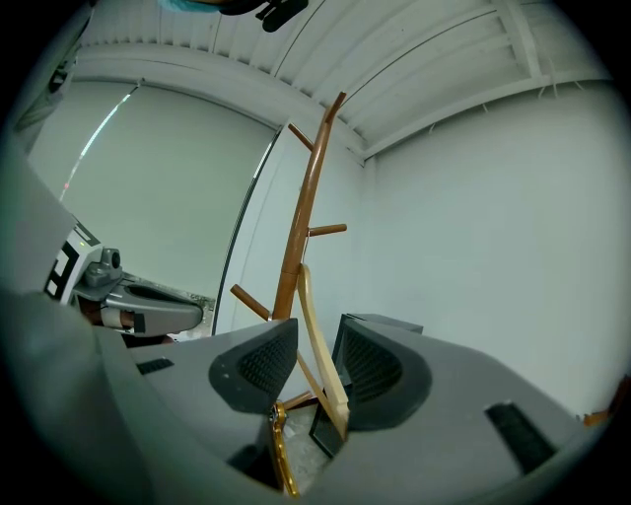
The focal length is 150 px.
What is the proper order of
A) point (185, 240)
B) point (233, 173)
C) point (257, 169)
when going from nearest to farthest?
1. point (185, 240)
2. point (233, 173)
3. point (257, 169)

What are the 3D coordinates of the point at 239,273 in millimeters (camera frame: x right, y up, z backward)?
(-504, -155, -878)

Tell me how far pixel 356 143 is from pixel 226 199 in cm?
150.9

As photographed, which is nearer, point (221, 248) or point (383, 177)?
point (221, 248)

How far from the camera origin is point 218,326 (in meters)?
0.780

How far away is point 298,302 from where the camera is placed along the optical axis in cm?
109.0

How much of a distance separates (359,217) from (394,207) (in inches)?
15.43

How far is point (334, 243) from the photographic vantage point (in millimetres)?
1331

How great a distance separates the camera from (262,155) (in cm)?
121.5

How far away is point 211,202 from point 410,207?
63.43 inches

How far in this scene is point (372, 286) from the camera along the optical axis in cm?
124.5

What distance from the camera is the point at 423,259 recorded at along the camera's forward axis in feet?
3.083

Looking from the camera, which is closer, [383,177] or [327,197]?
[327,197]

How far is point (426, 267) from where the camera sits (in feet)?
2.981

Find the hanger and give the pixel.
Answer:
(314, 335)

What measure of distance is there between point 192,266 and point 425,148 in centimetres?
220.2

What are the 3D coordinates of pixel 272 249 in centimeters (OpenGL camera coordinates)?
(-31.9, 0.2, -101.5)

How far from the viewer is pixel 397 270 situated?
3.572 ft
